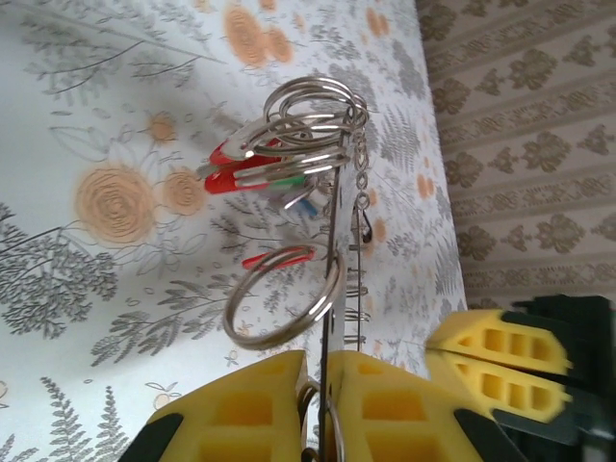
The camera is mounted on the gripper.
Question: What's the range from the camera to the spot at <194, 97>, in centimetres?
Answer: 24 centimetres

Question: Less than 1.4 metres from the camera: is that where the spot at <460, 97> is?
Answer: Yes

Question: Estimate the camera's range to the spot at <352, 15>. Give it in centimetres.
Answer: 45 centimetres

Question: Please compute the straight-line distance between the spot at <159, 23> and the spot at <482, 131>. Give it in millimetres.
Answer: 616 millimetres

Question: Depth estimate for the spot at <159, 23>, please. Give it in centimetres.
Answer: 22 centimetres

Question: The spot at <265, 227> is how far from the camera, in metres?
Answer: 0.28 metres

